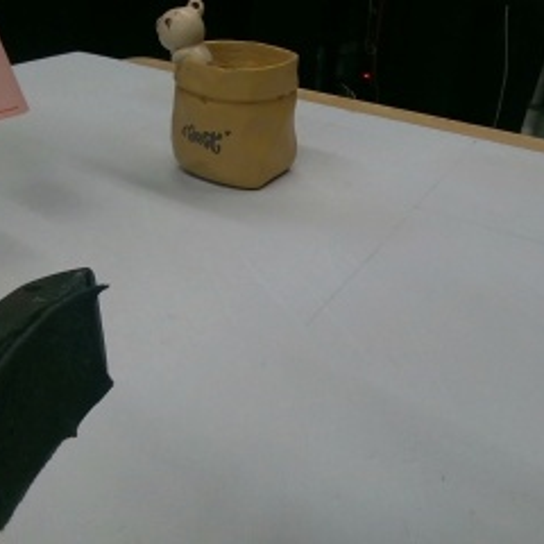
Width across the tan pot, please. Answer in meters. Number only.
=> 0.077
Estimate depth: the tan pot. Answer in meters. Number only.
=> 0.288
